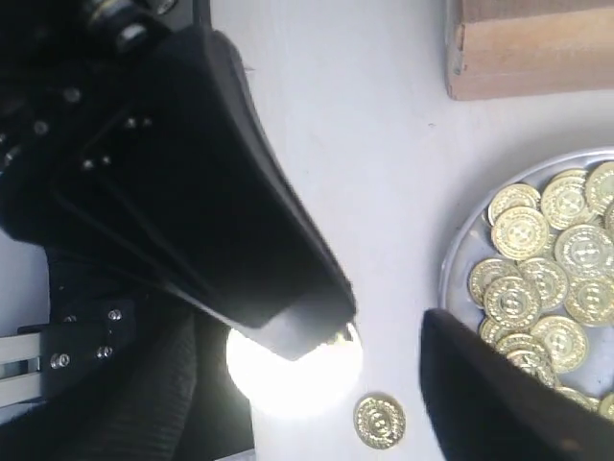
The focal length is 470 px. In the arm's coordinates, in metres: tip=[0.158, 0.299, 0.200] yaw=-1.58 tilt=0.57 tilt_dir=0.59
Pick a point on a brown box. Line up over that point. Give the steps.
Brown box: at (510, 47)
Where the gripper would land: (409, 294)
Offset right in the image ≈ 0.062 m
Offset up in the image ≈ 0.138 m
Image right, in the arm's axes = (cos(yaw), sin(yaw)) = (cos(-1.58), sin(-1.58)) = (-0.009, -1.000)
Image up, in the arm's axes = (-sin(yaw), cos(yaw)) = (1.000, -0.009)
Move = offset right × image right + offset up × image up = 0.062 × (-0.009, -1.000) + 0.138 × (1.000, -0.009) = (0.137, -0.063) m
Goal = tip + move = (0.158, 0.299) + (0.137, -0.063) = (0.295, 0.236) m
Distance to move = √(0.137² + (-0.063)²) = 0.151 m
Lined up already (within 0.02 m)? 0.151 ≥ 0.02, so no
